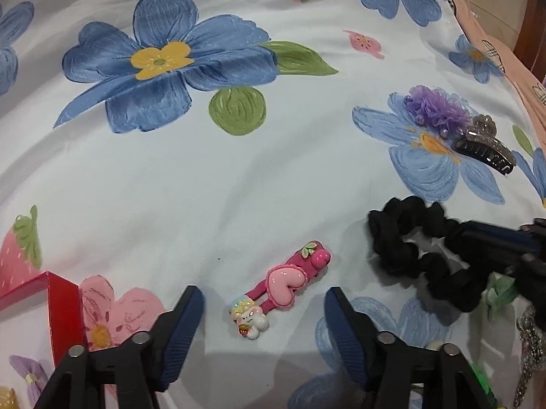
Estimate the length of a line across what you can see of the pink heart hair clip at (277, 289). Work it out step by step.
Actual size ≈ 5.8 cm
Edges: (237, 328), (323, 247)
Apparent size = √((323 - 237)² + (328 - 247)²) = 118 px
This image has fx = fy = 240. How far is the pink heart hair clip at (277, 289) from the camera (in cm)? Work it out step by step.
Distance from the camera = focal length × actual size / apparent size = 240 × 5.8 / 118 = 11.8 cm
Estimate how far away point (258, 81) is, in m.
0.20
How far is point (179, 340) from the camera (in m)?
0.08
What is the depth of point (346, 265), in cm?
12.3
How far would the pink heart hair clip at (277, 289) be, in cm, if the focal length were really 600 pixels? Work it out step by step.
Distance from the camera = focal length × actual size / apparent size = 600 × 5.8 / 118 = 29.5 cm
